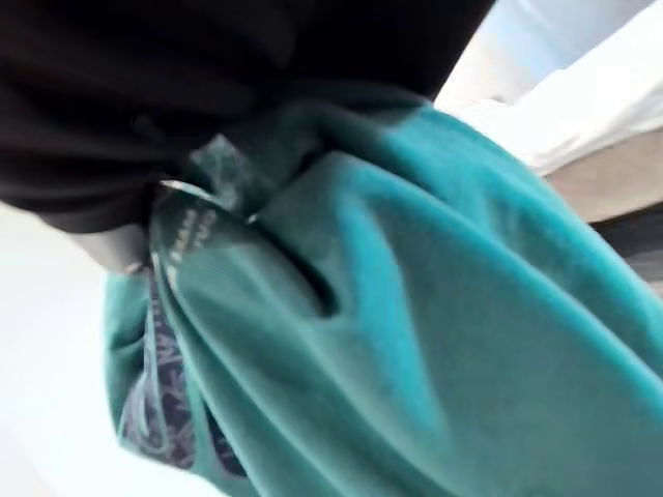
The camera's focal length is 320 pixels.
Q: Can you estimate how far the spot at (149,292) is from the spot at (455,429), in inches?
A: approximately 3.3 inches
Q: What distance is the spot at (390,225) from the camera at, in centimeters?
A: approximately 6.6 centimeters
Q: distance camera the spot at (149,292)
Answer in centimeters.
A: approximately 9.2 centimeters
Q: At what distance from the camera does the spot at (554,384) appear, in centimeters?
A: approximately 6.2 centimeters
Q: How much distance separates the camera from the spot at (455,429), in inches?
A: approximately 2.5 inches
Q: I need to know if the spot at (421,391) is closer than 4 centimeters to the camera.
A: no
